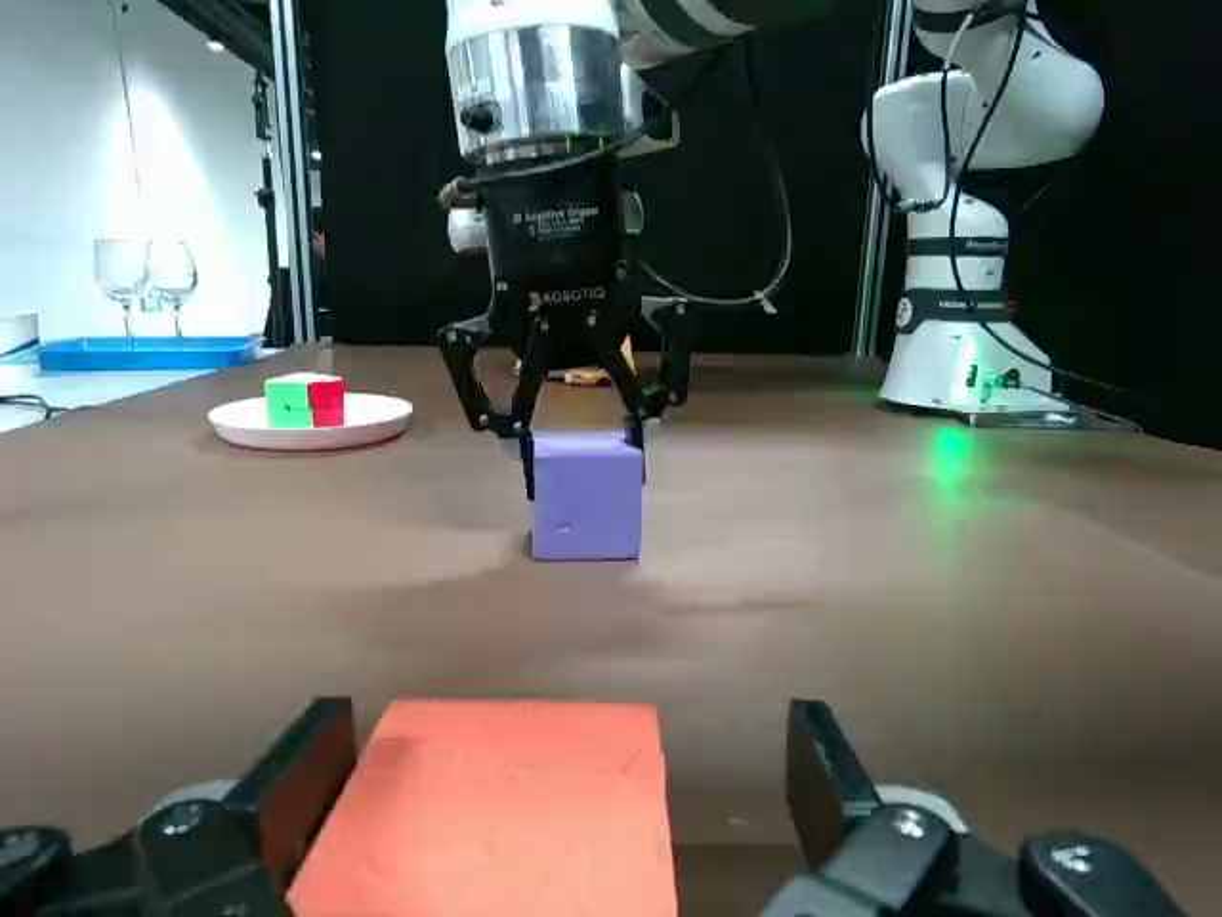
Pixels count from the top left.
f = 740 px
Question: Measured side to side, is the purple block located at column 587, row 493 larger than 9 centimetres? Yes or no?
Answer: No

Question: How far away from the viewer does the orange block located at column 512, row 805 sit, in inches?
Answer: 5.3 inches

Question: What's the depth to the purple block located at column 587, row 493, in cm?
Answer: 40.3 centimetres

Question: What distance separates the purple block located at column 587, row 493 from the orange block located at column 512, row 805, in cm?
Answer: 27.2 centimetres

